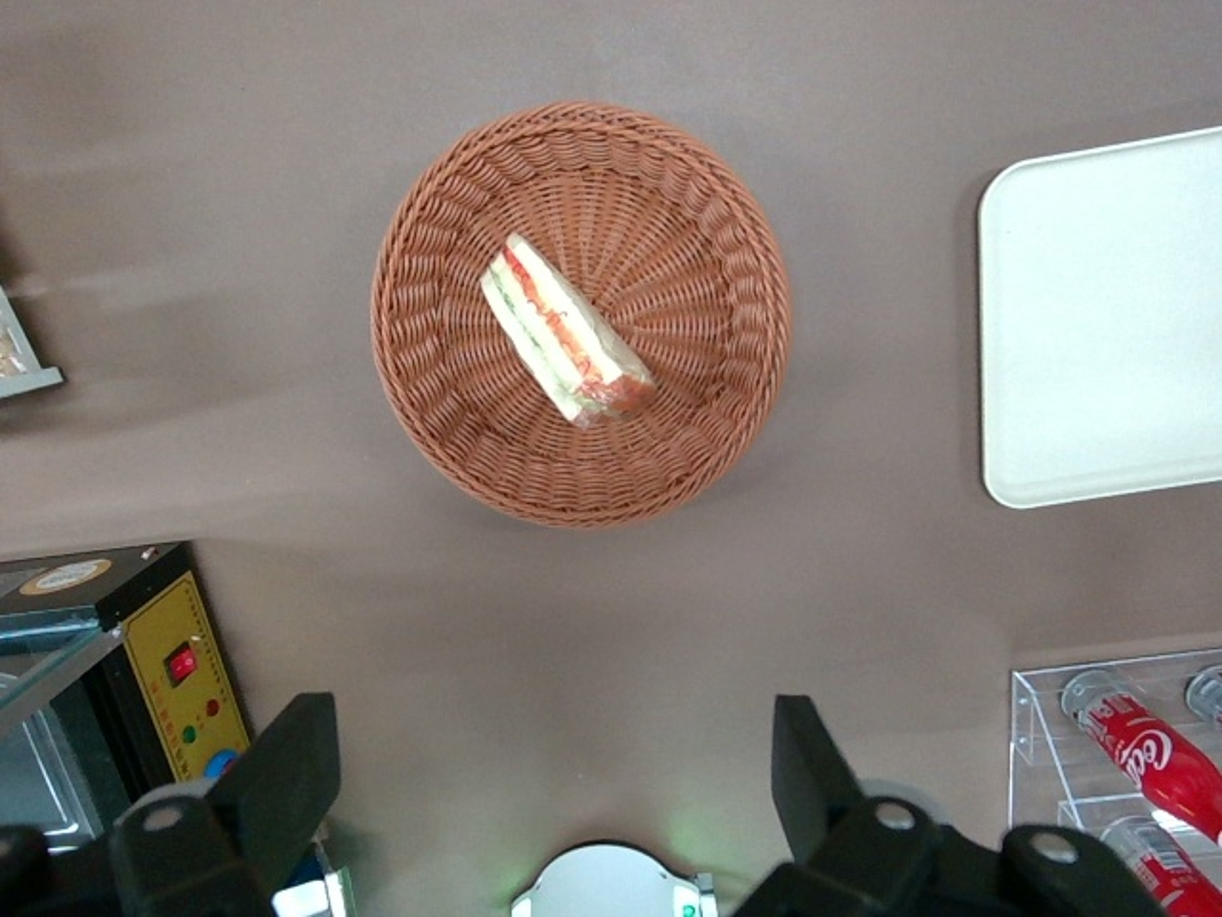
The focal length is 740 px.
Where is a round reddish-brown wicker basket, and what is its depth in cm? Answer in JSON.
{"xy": [449, 409], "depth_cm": 56.7}
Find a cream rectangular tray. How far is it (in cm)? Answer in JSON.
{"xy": [1108, 325], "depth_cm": 55.9}
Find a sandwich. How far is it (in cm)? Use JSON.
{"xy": [564, 339], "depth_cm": 47.2}
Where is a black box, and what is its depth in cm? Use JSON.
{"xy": [144, 660], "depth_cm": 55.3}
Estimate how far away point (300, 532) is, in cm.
62.8
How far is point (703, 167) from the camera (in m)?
0.48
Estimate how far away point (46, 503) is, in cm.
62.6
